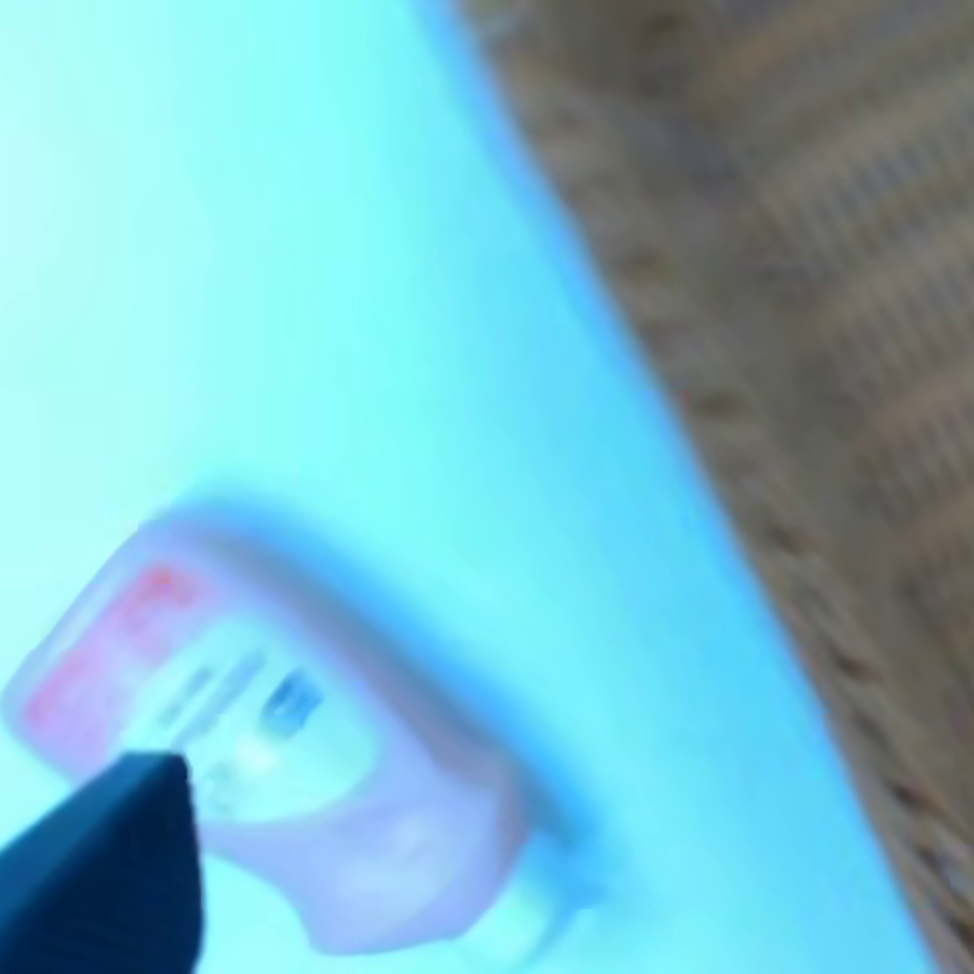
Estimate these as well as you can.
**How far is the pink bottle at (244, 739) in front of your fingers, counting only the direction they point?
A) 3.9 inches
B) 8.6 inches**
A

**Tell me the sideways offset of the pink bottle at (244, 739) relative to the end effector.
A) 2.5 inches to the left
B) 2.5 inches to the right**
A

